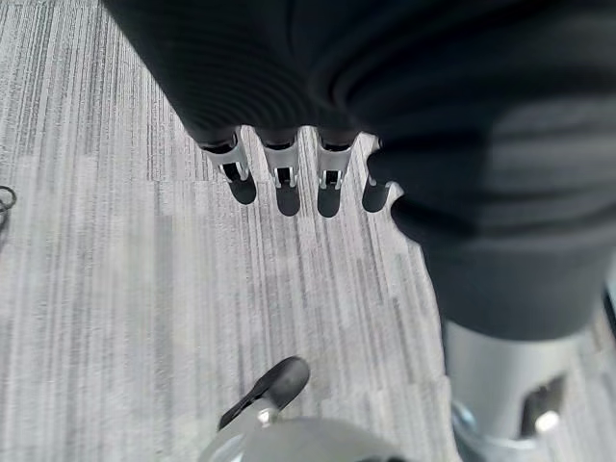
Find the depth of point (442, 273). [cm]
7.1 cm.

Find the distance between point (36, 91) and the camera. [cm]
56.3 cm.

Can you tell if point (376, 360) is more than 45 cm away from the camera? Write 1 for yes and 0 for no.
1

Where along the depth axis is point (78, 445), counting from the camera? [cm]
45.0 cm.

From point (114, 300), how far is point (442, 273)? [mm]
578 mm.

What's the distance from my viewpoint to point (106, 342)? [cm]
49.2 cm.

